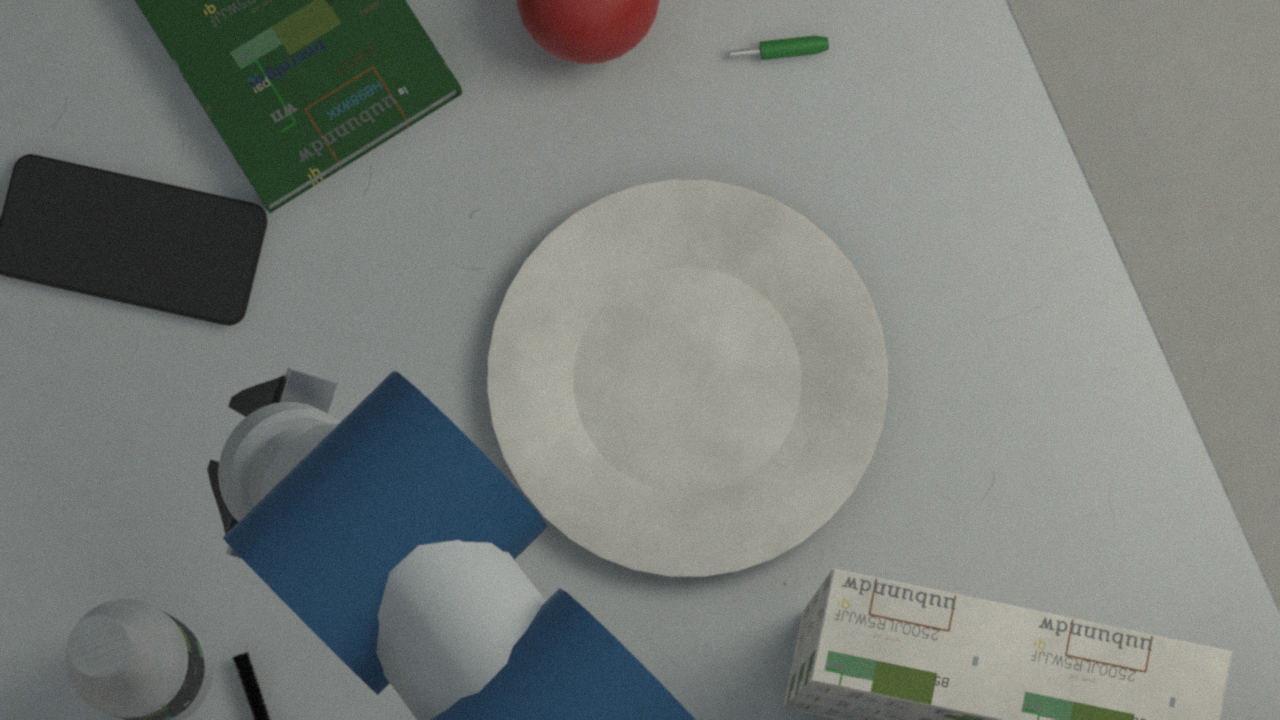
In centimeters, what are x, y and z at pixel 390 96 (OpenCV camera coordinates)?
(-13.9, -14.7, 201.1)

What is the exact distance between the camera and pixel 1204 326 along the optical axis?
2.67m

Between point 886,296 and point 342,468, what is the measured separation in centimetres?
60.0

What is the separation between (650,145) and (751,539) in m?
0.23

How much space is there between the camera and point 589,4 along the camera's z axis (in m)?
1.97

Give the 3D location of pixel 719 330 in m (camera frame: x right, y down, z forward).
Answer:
(0.044, -0.016, 2.011)

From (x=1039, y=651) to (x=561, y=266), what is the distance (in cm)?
42.6

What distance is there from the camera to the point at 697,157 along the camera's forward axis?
6.657 ft

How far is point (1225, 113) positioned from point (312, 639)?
0.99 m

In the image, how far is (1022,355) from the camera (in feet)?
6.61

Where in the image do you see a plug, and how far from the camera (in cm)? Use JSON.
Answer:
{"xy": [786, 48], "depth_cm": 202.7}

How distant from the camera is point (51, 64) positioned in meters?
2.04

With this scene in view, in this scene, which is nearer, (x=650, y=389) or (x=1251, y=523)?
(x=650, y=389)

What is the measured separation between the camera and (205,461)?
2004mm

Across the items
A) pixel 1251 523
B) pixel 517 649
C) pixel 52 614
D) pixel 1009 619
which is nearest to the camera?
pixel 517 649

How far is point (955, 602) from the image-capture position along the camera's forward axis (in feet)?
5.60

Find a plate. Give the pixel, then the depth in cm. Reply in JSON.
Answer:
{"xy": [687, 378], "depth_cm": 200.7}

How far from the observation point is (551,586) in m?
2.00

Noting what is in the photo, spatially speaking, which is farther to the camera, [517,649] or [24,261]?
[24,261]
